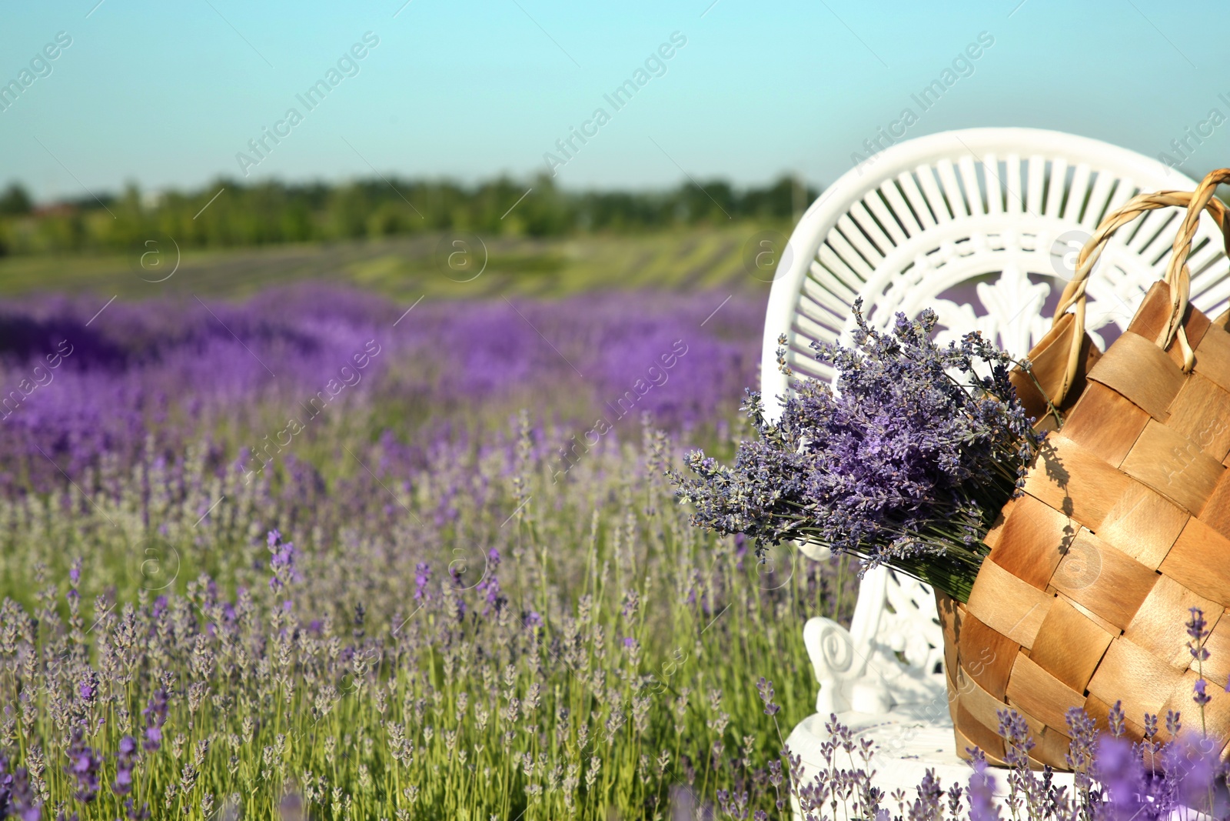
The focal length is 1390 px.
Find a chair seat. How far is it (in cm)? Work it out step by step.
Position in the image: (899, 749)
Edges: (793, 732), (1072, 778)
Apparent span = √((1072 − 793)² + (778 − 732)²) = 283 px
True span ≈ 23.0 cm
Depth = focal length × true span ÷ apparent span = 1390 × 23.0 ÷ 283 = 113.0 cm
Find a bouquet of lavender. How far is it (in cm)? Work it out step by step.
Position in the image: (879, 457)
Edges: (680, 498), (1030, 420)
Apparent span = √((1030 − 680)² + (498 − 420)²) = 359 px
True span ≈ 25.7 cm
Depth = focal length × true span ÷ apparent span = 1390 × 25.7 ÷ 359 = 99.5 cm
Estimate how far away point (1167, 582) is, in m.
0.941
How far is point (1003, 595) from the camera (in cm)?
97.5
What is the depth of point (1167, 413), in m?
0.964
